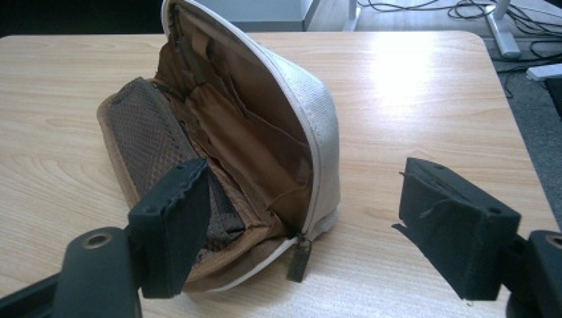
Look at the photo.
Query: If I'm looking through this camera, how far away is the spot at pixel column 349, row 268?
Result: 179 mm
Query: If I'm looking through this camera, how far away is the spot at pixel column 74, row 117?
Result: 333 mm
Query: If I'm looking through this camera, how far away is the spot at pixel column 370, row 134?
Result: 252 mm
